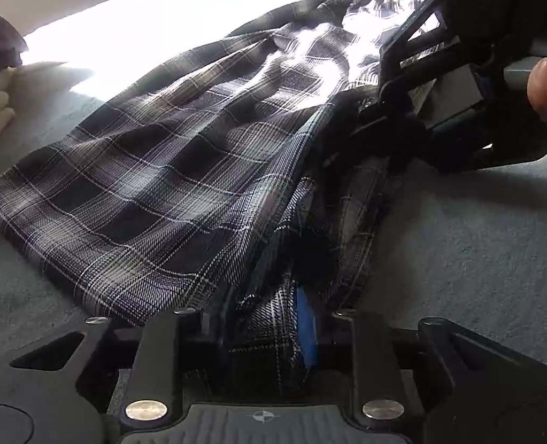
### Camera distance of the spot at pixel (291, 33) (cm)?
Roughly 39.9cm.

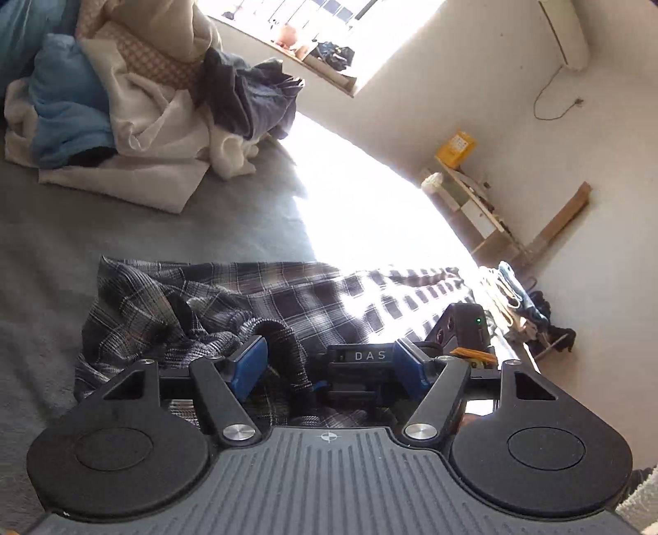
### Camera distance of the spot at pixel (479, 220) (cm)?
Roughly 169.1cm.

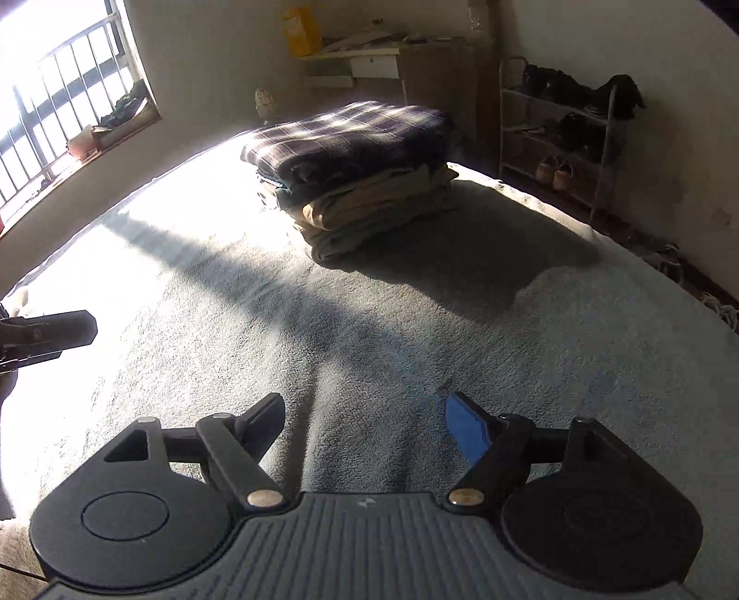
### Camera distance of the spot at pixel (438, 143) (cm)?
Roughly 42.2cm.

